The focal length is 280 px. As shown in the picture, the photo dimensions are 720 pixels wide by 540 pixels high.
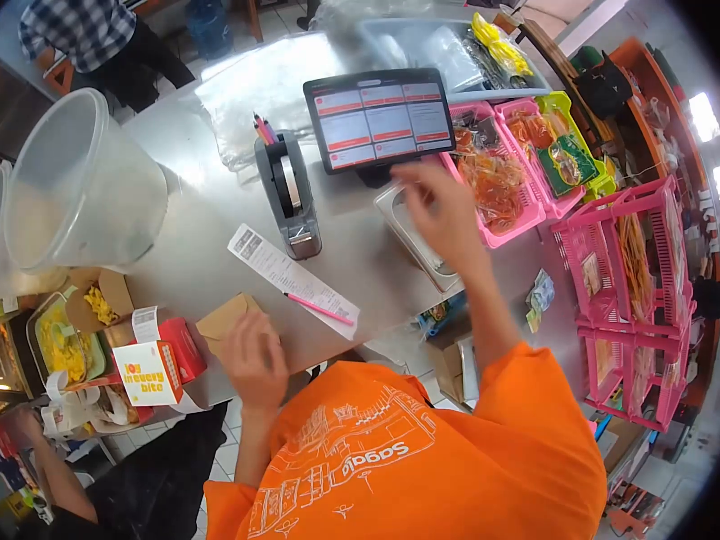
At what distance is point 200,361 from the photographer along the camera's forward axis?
0.412 meters

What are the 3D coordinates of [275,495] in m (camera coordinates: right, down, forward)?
(-0.084, 0.242, 0.212)

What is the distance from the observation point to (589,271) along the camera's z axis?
0.567 metres

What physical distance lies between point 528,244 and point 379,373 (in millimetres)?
449

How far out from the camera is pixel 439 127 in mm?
436

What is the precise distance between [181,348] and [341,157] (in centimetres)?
41.1

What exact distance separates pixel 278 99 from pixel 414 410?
1.834ft

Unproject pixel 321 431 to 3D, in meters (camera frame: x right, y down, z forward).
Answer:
(-0.047, 0.215, 0.320)

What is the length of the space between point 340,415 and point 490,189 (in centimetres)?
48.5

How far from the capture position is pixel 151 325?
36.4cm

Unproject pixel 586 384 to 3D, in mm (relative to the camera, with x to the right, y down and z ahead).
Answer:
(705, 346, 576)

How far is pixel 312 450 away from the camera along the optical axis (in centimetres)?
29.3

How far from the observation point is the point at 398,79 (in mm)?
385

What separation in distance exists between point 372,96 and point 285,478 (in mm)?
558

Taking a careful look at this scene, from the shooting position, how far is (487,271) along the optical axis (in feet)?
0.958

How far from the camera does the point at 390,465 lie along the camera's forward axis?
0.205m

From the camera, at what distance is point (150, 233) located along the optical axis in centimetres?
42.0

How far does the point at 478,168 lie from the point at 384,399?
18.16 inches
